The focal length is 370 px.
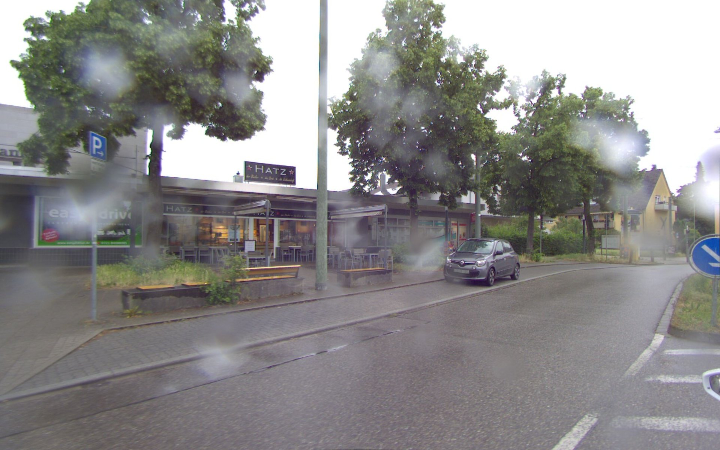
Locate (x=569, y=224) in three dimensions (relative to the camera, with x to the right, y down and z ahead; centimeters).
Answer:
(2033, -30, 3640)

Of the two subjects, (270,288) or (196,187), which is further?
(196,187)

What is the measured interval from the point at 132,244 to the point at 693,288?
20.1 meters

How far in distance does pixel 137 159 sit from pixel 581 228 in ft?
107

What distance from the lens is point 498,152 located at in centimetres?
2371

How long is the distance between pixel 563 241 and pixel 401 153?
22856mm

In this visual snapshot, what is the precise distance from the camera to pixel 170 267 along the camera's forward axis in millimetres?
11761

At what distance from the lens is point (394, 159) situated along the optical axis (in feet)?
60.5

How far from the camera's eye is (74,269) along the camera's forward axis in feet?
45.5

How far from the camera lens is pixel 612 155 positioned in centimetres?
2475

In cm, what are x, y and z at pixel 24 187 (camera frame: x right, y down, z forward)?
(-1392, -160, 1519)

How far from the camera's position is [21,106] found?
49.0 ft

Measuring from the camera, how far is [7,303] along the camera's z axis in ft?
24.8

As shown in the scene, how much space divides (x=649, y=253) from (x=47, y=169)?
53.9ft

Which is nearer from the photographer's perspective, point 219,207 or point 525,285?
point 525,285

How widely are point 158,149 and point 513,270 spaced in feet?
44.9

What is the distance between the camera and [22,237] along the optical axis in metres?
16.3

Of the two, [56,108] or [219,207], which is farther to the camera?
[219,207]

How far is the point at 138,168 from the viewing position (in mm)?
16133

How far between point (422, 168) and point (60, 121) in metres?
14.0

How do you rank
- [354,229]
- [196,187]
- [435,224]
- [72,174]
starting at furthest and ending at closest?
[435,224] → [354,229] → [196,187] → [72,174]

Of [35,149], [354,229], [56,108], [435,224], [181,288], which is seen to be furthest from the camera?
[435,224]

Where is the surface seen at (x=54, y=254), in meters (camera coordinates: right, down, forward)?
(-13.07, 1.07, 15.65)
